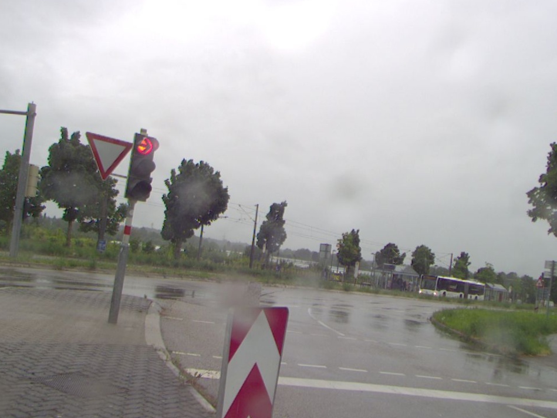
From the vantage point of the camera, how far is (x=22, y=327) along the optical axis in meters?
8.41

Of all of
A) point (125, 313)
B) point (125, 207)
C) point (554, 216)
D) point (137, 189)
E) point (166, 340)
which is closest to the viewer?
point (166, 340)

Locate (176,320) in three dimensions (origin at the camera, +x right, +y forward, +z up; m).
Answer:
(-2.20, 12.39, -2.34)

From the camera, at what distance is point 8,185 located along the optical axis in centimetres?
5621

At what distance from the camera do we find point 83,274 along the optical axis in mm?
21111

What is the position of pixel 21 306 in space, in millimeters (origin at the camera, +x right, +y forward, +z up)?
(-4763, 10680, -1748)

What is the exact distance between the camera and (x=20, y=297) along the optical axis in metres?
11.9

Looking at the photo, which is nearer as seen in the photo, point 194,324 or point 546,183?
point 194,324

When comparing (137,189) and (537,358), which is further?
(537,358)

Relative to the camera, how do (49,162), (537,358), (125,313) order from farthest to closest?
(49,162)
(537,358)
(125,313)

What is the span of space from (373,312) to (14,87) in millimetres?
17436

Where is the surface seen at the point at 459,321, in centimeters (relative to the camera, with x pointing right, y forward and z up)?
(672, 2121, -404)

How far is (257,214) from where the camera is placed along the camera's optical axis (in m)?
62.8

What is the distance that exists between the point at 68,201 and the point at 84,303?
32900 millimetres

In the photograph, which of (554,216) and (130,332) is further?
(554,216)

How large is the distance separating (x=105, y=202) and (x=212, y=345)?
44.6m

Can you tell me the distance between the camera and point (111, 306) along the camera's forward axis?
12.3 meters

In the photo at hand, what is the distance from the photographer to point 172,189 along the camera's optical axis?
169 ft

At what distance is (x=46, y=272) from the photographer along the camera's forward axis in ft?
65.0

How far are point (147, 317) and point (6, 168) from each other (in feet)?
166

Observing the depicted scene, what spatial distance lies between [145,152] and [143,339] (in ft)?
10.3

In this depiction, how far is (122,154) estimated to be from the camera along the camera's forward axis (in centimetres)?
1028

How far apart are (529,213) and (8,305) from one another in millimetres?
17308
